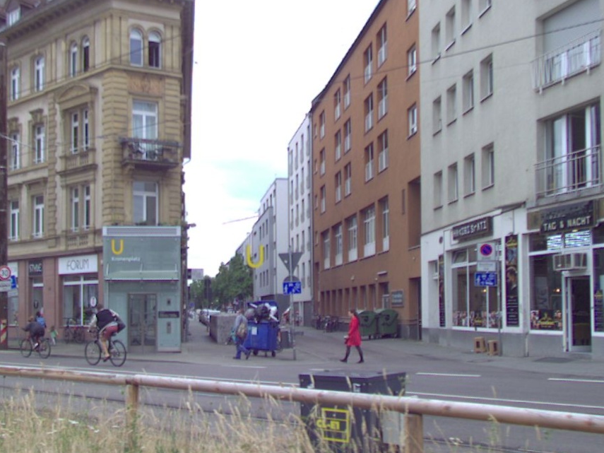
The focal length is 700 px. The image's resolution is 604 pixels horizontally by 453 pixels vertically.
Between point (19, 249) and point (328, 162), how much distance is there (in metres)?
24.3

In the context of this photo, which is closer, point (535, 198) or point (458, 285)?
point (535, 198)

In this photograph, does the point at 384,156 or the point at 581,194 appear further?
the point at 384,156

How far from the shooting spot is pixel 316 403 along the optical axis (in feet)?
36.0

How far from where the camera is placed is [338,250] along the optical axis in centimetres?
5075

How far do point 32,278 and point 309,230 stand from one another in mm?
30170

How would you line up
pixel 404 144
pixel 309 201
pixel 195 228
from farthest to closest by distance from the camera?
pixel 309 201
pixel 404 144
pixel 195 228

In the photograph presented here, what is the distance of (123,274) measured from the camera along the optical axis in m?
23.6

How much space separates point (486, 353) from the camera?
24535 mm

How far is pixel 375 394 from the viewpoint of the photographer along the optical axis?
1247 centimetres

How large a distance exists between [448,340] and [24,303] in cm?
2034

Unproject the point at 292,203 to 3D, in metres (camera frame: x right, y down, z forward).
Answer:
(-0.99, -2.04, 67.52)

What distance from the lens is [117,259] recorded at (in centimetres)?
2485

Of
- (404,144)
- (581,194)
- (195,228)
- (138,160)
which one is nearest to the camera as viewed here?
(581,194)

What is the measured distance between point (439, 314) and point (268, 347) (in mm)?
9229

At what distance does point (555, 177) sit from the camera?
69.9 ft

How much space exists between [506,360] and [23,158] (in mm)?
25284

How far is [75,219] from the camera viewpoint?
108ft

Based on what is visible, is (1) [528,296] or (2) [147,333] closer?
(1) [528,296]

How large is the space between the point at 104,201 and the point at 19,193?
7028mm

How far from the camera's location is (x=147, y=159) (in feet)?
105

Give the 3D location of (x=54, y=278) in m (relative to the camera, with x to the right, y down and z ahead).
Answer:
(-11.81, 2.38, 32.52)

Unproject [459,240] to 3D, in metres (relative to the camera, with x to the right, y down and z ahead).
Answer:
(5.77, 0.56, 27.11)
